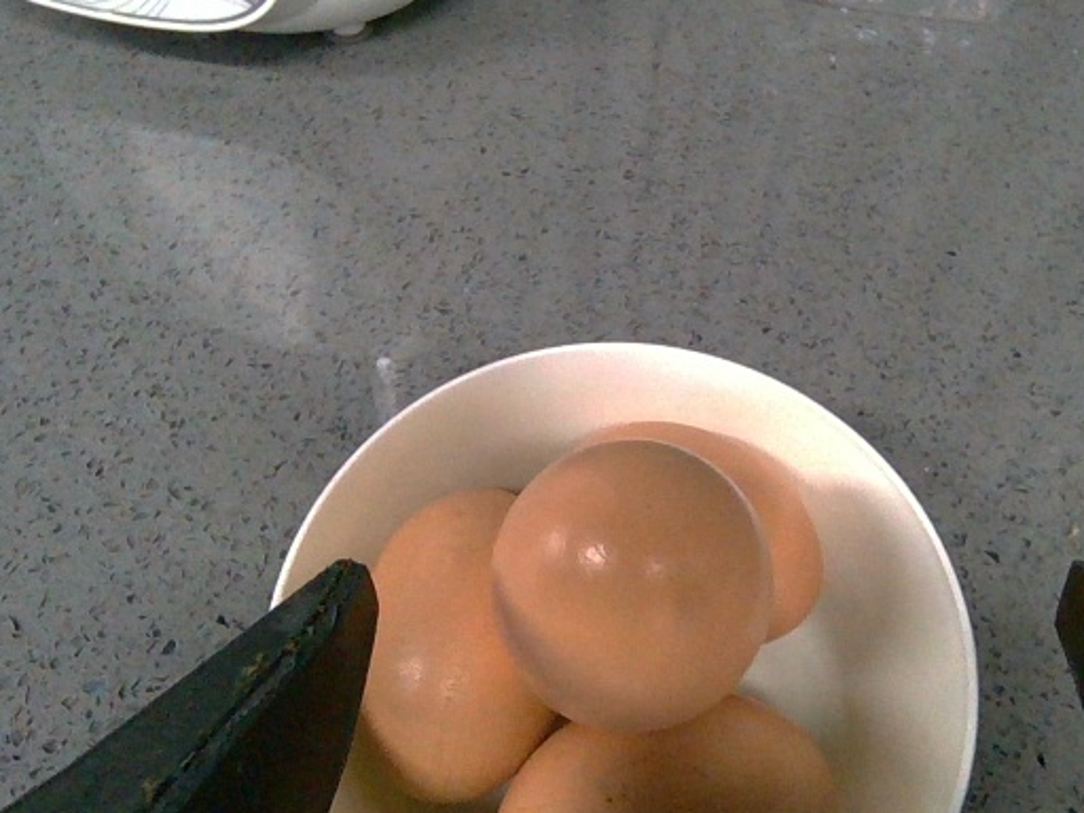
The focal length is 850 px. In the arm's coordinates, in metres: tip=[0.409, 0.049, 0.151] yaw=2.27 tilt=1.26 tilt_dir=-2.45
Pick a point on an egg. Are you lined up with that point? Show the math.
Egg: at (631, 583)
Spot straight below the gripper: (687, 636)
Gap right in the picture ≈ -0.008 m
Gap up in the picture ≈ 0.005 m
Picture right, in the arm's axes = (cos(yaw), sin(yaw)) = (cos(2.27), sin(2.27)) = (-0.644, 0.765)
Picture up, in the arm's axes = (-sin(yaw), cos(yaw)) = (-0.765, -0.644)
Move = gap right × picture right + gap up × picture up = -0.008 × (-0.644, 0.765) + 0.005 × (-0.765, -0.644) = (0.001, -0.009) m
Goal = tip + move = (0.409, 0.049) + (0.001, -0.009) = (0.410, 0.040) m
Length of the move = √(0.001² + (-0.009)²) = 0.009 m
Lined up (within 0.02 m)? 0.009 < 0.02, so yes
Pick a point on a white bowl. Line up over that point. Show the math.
White bowl: at (902, 574)
Spot straight below the gripper: (687, 636)
Gap right in the picture ≈ 0.044 m
Gap up in the picture ≈ 0.029 m
Picture right, in the arm's axes = (cos(yaw), sin(yaw)) = (cos(2.27), sin(2.27)) = (-0.644, 0.765)
Picture up, in the arm's axes = (-sin(yaw), cos(yaw)) = (-0.765, -0.644)
Move = gap right × picture right + gap up × picture up = 0.044 × (-0.644, 0.765) + 0.029 × (-0.765, -0.644) = (-0.051, 0.015) m
Goal = tip + move = (0.409, 0.049) + (-0.051, 0.015) = (0.358, 0.064) m
Length of the move = √((-0.051)² + 0.015²) = 0.053 m
Lined up before the move (within 0.02 m)? 0.053 ≥ 0.02, so no
